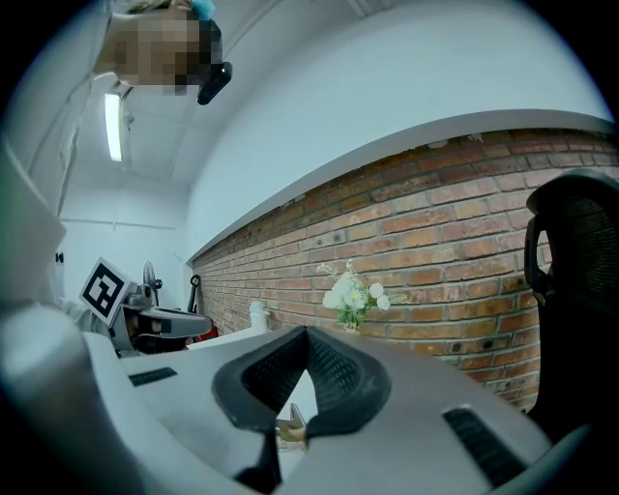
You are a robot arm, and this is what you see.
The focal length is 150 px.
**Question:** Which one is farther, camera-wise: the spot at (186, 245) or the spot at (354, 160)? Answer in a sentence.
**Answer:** When the spot at (186, 245) and the spot at (354, 160) are compared by camera distance, the farther is the spot at (186, 245).

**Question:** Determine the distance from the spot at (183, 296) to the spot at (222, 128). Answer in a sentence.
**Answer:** The spot at (222, 128) lies at a distance from the spot at (183, 296) of about 272.8 centimetres.

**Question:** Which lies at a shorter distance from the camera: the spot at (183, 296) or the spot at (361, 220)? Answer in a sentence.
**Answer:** Between the spot at (183, 296) and the spot at (361, 220), the one that comes first in depth is the spot at (361, 220).

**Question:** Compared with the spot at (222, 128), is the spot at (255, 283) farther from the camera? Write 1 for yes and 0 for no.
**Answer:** 0

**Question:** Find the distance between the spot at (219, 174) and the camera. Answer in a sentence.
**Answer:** As far as I can tell, the spot at (219, 174) is 112.7 centimetres from the camera.

